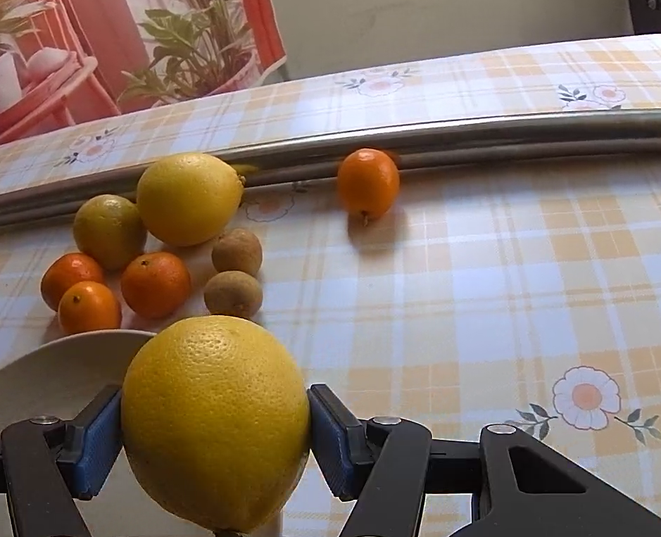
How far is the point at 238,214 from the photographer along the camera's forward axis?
334 mm

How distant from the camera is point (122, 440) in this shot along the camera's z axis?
112 millimetres

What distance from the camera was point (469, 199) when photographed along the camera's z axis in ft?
0.98

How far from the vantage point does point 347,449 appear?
0.327 ft

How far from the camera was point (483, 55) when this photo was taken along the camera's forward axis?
0.44 m

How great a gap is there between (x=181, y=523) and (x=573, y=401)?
0.17 m

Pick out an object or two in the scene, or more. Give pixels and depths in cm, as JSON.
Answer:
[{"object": "big lemon", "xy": [217, 419], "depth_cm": 10.5}]

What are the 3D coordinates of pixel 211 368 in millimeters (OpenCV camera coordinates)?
(-26, 22, 111)

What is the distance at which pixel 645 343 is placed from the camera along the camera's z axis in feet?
0.69

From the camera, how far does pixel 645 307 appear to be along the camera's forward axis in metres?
0.22

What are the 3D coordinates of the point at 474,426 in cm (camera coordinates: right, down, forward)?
(6.1, 6.4, 20.5)

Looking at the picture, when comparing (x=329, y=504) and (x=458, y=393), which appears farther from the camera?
(x=458, y=393)

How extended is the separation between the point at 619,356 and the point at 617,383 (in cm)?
1.4

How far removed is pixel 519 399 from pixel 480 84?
0.28 meters

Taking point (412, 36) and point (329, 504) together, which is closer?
point (329, 504)

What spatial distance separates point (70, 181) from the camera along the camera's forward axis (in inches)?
14.21

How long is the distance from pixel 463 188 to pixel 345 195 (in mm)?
73

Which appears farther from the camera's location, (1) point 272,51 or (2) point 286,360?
(1) point 272,51
